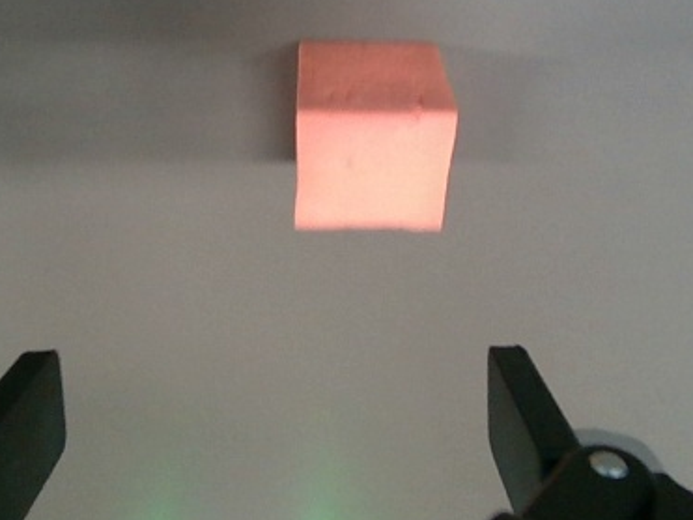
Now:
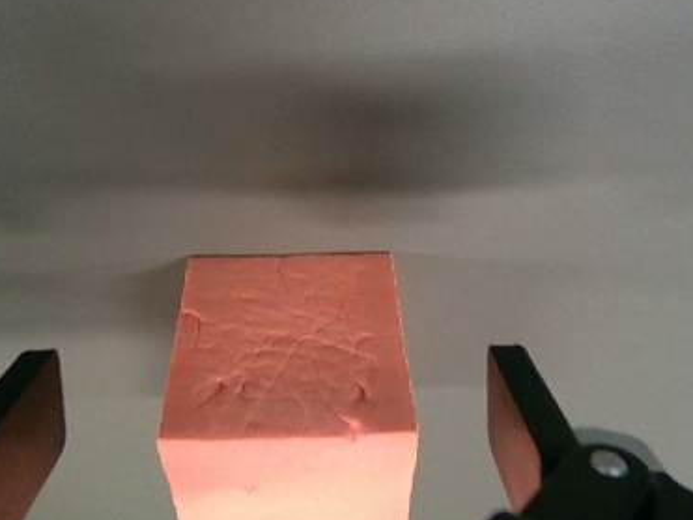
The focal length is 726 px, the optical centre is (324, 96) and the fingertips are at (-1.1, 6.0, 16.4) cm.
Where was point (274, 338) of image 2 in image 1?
[363, 75]
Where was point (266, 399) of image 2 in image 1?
[362, 99]
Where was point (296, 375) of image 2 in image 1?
[379, 89]
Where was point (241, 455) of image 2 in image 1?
[349, 125]
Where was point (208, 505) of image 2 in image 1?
[322, 172]
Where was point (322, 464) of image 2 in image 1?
[396, 140]
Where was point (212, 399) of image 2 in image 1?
[329, 98]
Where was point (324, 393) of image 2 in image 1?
[398, 96]
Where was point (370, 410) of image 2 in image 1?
[428, 103]
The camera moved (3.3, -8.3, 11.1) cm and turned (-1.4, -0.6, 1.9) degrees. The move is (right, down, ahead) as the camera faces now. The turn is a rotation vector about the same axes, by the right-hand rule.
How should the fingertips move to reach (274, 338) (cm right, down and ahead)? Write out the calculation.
Same point in image 1: (363, 75)
Lens distortion: small
With the camera's turn undone = (363, 75) rotated by (1.4, 0.6, -1.9) degrees = (370, 56)
Shift in y = 56 − 338 = -282 px
Pixels from centre = 56 − 96 = -40 px
Depth = (focal length × move down − pixels from centre × move ahead) ÷ shift = (726 × (-8.3) − (-40) × 11.1) ÷ (-282) = (-6025.8 − (-444)) ÷ (-282) = -5581.8 ÷ (-282) = 19.8 cm
Right of the camera = (x − centre x) × depth ÷ focal length = (274 − 324) × 19.8 ÷ 726 = -1.4 cm
Down from the camera = (y − centre y) × depth ÷ focal length = (338 − 96) × 19.8 ÷ 726 = 6.6 cm
From the fingertips = (right, down, depth) − fingertips = (-1.4, 6.6, 19.8) − (-1.1, 6.0, 16.4) = (-0.3, 0.6, 3.4) cm
Between the fingers? no
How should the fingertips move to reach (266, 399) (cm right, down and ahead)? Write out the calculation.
Same point in image 1: (362, 99)
Lens distortion: small
With the camera's turn undone = (362, 99) rotated by (1.4, 0.6, -1.9) degrees = (369, 80)
Shift in y = 80 − 399 = -319 px
Pixels from centre = 80 − 96 = -16 px
Depth = (focal length × move down − pixels from centre × move ahead) ÷ shift = (726 × (-8.3) − (-16) × 11.1) ÷ (-319) = (-6025.8 − (-177.6)) ÷ (-319) = -5848.2 ÷ (-319) = 18.3 cm
Right of the camera = (x − centre x) × depth ÷ focal length = (266 − 324) × 18.3 ÷ 726 = -1.5 cm
Down from the camera = (y − centre y) × depth ÷ focal length = (399 − 96) × 18.3 ÷ 726 = 7.6 cm
From the fingertips = (right, down, depth) − fingertips = (-1.5, 7.6, 18.3) − (-1.1, 6.0, 16.4) = (-0.4, 1.6, 1.9) cm
Between the fingers? no
